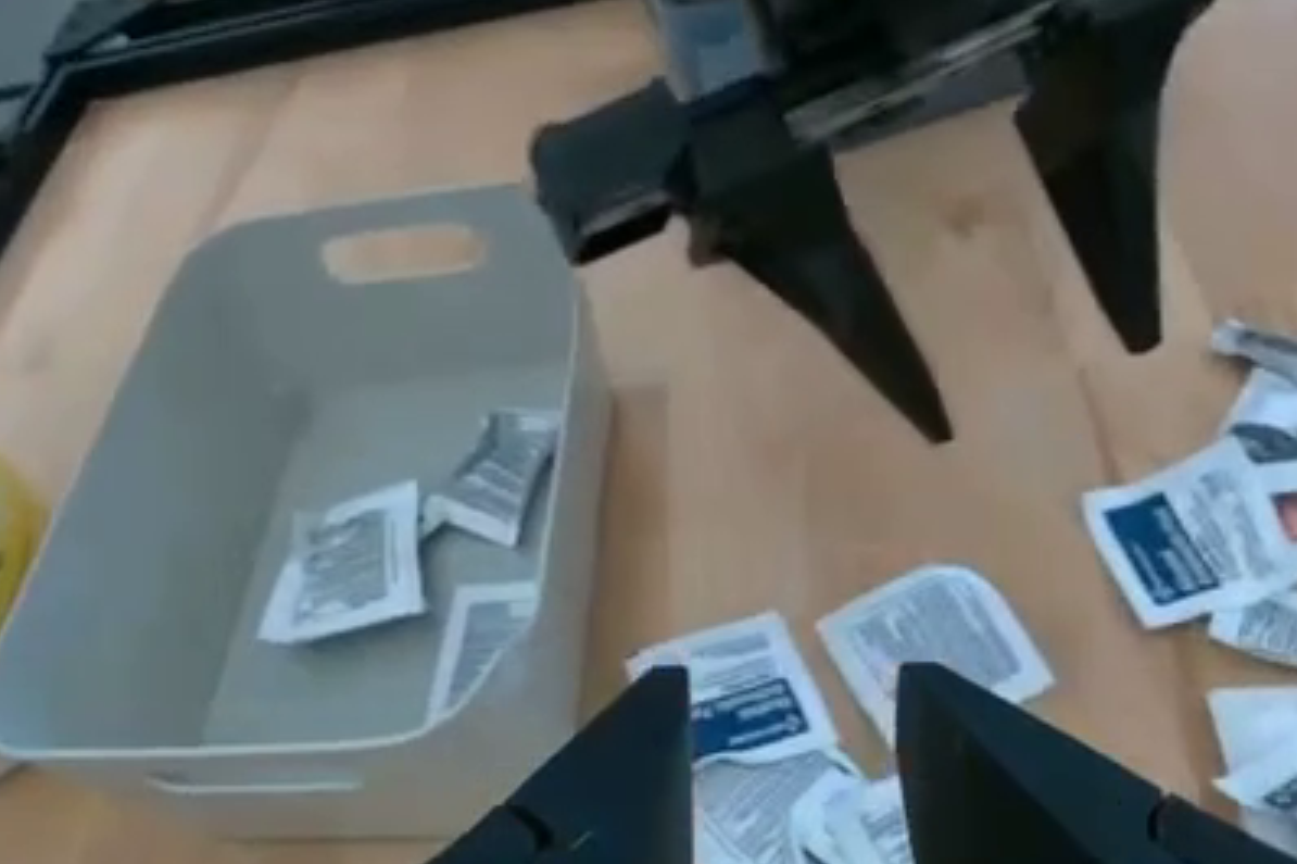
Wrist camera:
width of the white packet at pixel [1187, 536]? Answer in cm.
About 5.0 centimetres, judging by the image.

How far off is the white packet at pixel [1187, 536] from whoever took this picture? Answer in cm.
The depth is 30.5 centimetres.

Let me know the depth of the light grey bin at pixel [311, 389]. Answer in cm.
40.1 centimetres, roughly.

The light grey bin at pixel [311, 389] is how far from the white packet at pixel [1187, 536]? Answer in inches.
My estimate is 12.2 inches.

